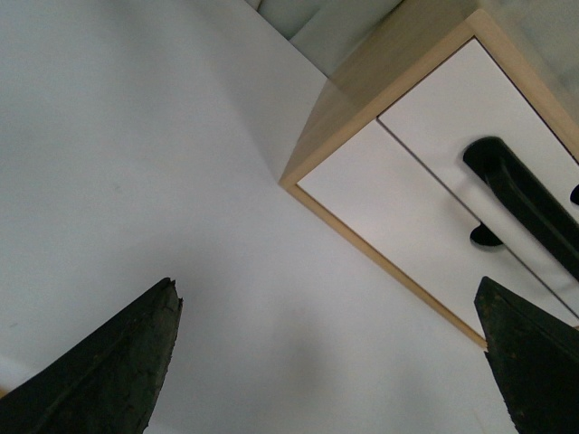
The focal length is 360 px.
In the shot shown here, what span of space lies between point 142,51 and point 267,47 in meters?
0.20

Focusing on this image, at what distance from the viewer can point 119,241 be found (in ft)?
0.76

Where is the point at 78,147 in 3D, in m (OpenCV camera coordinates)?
(-0.144, -0.051, 0.244)

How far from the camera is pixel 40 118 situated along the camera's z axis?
238 millimetres

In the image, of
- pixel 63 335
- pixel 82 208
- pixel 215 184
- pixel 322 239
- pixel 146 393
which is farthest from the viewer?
pixel 322 239

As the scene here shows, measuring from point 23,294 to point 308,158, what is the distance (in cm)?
22.6

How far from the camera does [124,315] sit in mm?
81

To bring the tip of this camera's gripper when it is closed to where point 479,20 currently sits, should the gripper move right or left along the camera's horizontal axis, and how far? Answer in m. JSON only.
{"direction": "right", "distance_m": 0.103}

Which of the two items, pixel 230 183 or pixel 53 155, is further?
pixel 230 183

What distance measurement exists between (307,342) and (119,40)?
30.7 centimetres

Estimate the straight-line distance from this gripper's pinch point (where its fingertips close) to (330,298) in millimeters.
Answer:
225

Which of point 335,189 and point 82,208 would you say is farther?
point 335,189

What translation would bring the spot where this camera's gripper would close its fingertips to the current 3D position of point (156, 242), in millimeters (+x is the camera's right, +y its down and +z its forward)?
(-101, -4, 144)

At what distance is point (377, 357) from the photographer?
0.32 metres

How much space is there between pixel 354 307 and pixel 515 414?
0.810 feet

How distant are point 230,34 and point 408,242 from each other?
0.32 meters

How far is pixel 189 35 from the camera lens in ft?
1.27

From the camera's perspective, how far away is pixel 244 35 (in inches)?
18.07

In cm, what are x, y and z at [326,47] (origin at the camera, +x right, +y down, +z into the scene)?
(5.1, -24.3, 49.9)

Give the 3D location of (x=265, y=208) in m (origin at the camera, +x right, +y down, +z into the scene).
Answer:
(-0.021, -0.012, 0.325)

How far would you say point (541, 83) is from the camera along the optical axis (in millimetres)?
223

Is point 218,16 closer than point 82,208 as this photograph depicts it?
No

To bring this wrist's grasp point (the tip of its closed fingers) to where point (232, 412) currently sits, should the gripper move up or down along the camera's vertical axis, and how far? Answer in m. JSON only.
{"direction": "down", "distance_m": 0.099}

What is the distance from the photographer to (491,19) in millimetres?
211

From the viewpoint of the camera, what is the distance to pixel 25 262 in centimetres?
19.3

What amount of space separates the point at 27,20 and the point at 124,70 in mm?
70

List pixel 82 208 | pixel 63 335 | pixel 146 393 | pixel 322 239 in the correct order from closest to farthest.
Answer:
pixel 146 393 → pixel 63 335 → pixel 82 208 → pixel 322 239
